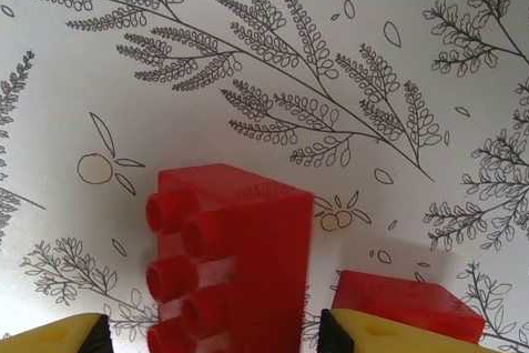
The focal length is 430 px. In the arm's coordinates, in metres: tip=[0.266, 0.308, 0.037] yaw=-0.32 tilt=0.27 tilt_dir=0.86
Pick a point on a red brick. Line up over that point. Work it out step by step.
Red brick: pixel (230, 289)
Spot straight below the gripper: (216, 331)
Gap right in the image ≈ 0.002 m
Gap up in the image ≈ 0.014 m
Image right, in the arm's axes = (cos(yaw), sin(yaw)) = (cos(-0.32), sin(-0.32)) = (0.949, -0.315)
Image up, in the arm's axes = (-sin(yaw), cos(yaw)) = (0.315, 0.949)
Move = gap right × image right + gap up × image up = 0.002 × (0.949, -0.315) + 0.014 × (0.315, 0.949) = (0.006, 0.013) m
Target = tip + move = (0.266, 0.308) + (0.006, 0.013) = (0.272, 0.321) m
Length of the move = √(0.006² + 0.013²) = 0.014 m
Lined up before the move (within 0.02 m)? 0.014 < 0.02, so yes
